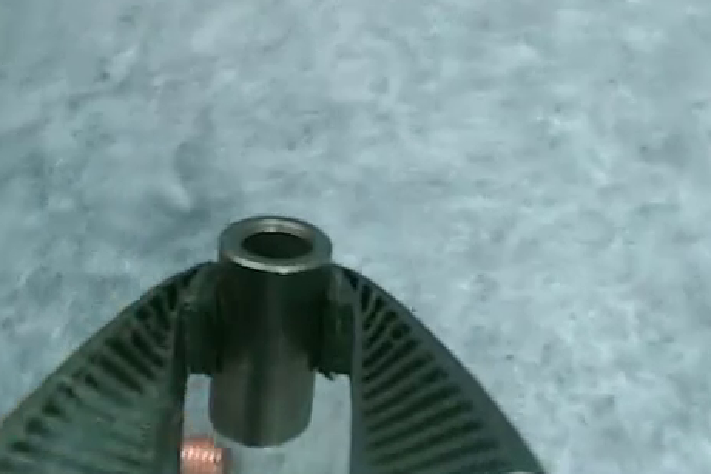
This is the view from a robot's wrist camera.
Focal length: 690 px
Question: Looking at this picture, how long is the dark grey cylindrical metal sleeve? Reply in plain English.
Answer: That's around 1.5 inches.

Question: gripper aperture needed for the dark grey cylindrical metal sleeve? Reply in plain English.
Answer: About 0.7 inches, judging by the image.

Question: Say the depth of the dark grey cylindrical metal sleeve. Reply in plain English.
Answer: Estimated at 4.3 inches.

